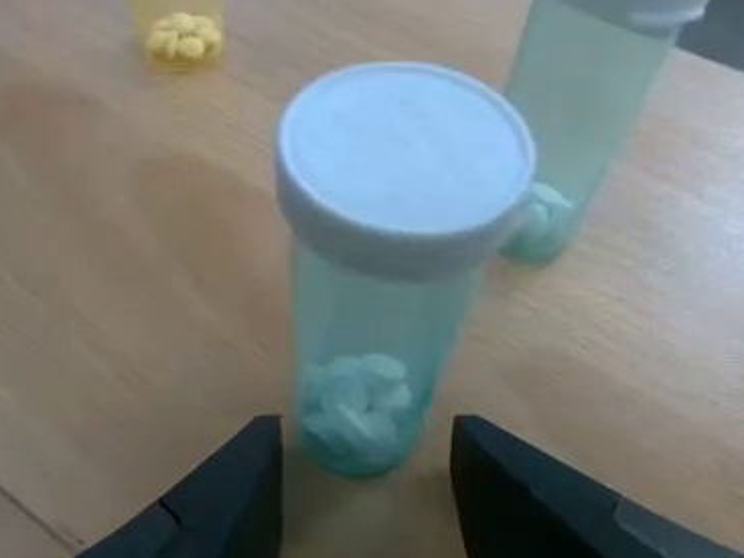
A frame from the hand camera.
<question>check: width of the white cap at 404,147 < 0.06 m?</question>
<answer>yep</answer>
<question>Along the viewing direction, how far away is the white cap at 404,147?</question>
<answer>around 0.065 m</answer>
